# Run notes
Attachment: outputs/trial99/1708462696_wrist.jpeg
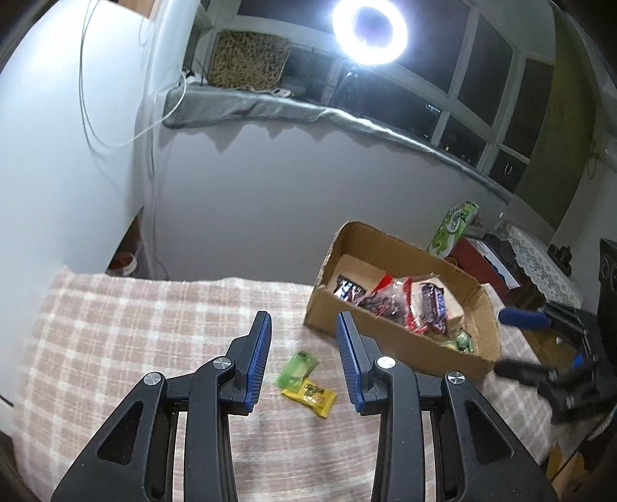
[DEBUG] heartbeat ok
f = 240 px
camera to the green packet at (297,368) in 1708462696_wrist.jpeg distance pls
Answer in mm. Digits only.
209
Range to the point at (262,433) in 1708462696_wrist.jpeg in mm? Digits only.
157
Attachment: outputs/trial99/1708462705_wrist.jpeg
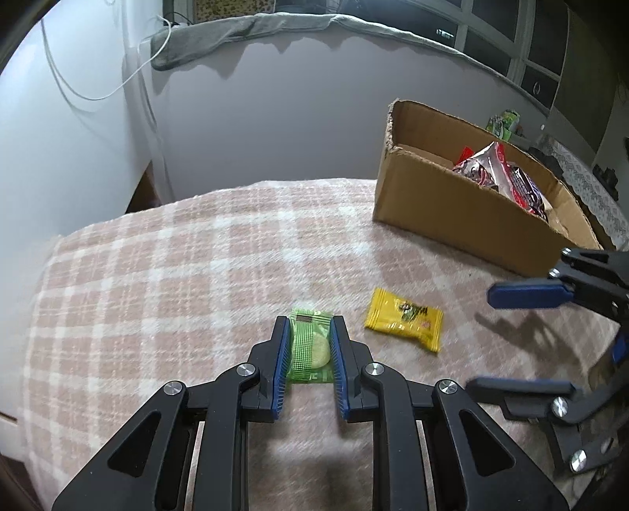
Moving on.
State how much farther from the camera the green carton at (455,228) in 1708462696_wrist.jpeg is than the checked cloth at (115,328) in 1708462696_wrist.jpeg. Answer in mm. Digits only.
646
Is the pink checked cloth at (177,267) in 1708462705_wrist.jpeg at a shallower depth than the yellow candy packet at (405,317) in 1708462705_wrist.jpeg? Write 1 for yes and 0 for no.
0
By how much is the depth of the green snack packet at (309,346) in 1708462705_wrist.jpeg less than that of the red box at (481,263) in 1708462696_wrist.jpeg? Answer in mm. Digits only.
589
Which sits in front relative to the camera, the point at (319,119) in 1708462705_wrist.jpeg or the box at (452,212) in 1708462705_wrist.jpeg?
box at (452,212) in 1708462705_wrist.jpeg
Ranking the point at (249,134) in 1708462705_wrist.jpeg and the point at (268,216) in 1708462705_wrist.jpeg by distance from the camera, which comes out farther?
point at (249,134) in 1708462705_wrist.jpeg
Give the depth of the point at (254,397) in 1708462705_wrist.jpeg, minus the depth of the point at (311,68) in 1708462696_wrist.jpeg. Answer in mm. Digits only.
-850
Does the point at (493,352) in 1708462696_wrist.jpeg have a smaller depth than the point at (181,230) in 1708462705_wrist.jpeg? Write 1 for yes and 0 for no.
0
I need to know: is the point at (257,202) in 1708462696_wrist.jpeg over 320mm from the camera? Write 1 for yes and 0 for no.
1
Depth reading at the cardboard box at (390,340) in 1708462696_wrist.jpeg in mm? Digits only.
221
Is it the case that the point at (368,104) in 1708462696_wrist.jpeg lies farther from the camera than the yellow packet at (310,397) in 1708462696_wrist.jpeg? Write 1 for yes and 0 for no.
1
